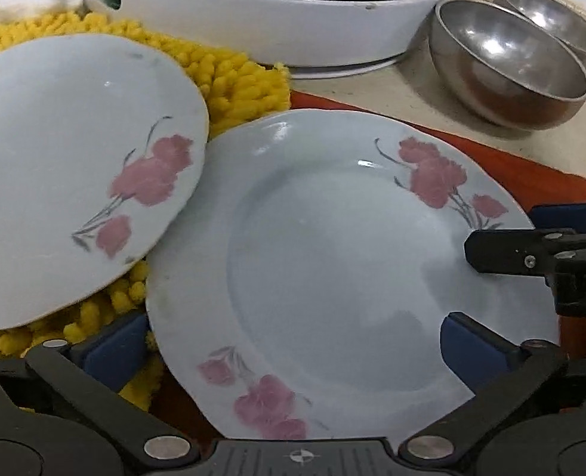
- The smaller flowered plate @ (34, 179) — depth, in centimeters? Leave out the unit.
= 17.1
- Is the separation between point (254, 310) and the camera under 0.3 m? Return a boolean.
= True
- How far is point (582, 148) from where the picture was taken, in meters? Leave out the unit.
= 0.277
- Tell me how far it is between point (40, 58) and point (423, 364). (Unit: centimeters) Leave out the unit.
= 24.3
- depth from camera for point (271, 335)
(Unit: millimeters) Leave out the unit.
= 159
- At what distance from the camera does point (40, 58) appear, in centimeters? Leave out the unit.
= 20.4
